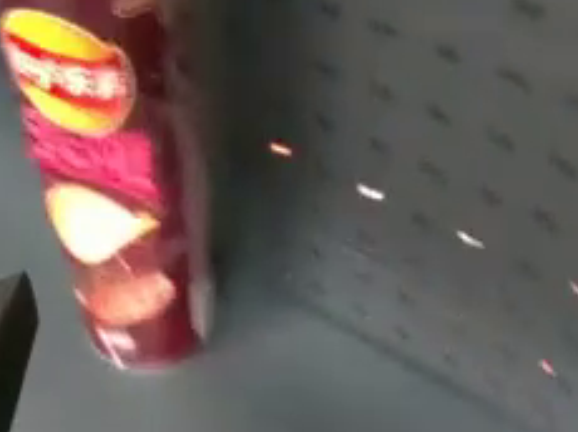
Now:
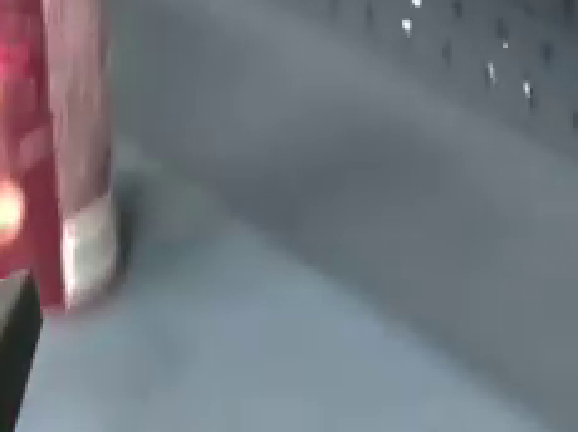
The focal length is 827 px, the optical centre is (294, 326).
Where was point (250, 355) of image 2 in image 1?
out of view
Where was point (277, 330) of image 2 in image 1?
out of view
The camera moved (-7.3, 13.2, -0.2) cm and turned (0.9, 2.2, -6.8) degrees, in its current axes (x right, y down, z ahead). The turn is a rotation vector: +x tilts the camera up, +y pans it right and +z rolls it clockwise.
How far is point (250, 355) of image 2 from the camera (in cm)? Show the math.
Match in image 1: out of view, so can't triangulate
Depth by eye ≈ 30.9 cm
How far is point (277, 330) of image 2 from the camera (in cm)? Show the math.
Match in image 1: out of view, so can't triangulate
Depth by eye ≈ 31.8 cm
